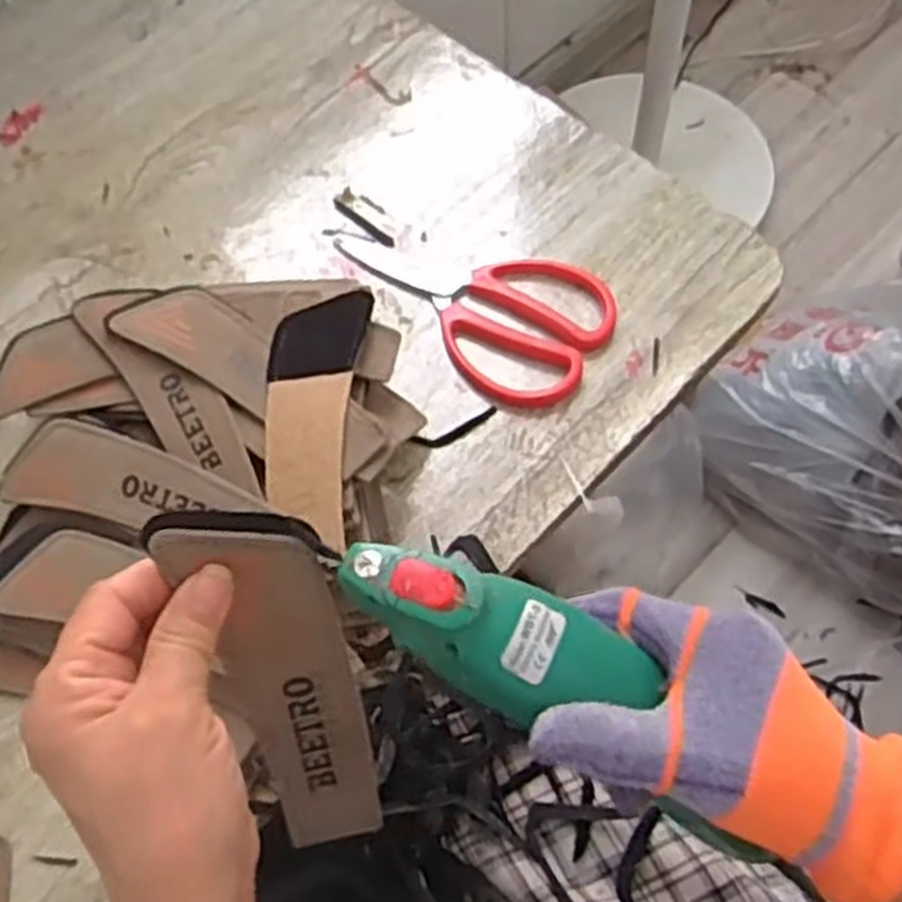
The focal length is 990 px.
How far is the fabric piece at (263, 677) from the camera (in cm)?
36.8
